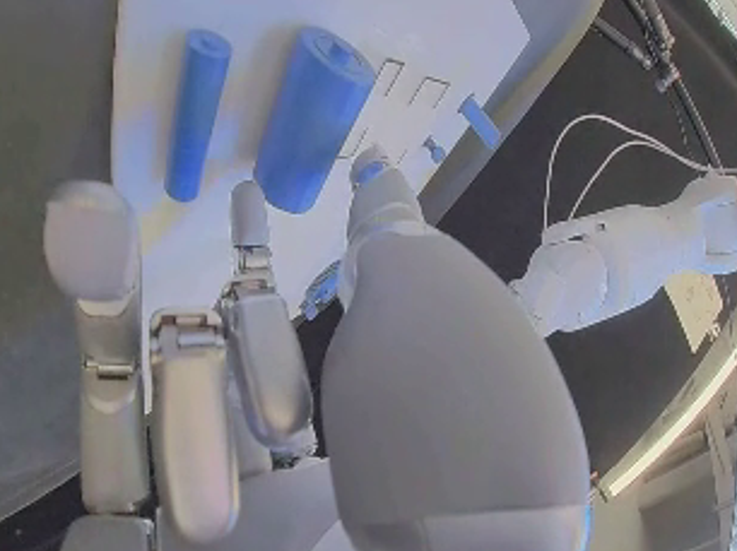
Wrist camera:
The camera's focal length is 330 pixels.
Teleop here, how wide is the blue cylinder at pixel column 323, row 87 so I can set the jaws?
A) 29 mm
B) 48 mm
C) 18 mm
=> A
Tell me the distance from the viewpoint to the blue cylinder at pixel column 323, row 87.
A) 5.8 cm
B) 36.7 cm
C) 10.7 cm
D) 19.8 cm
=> C
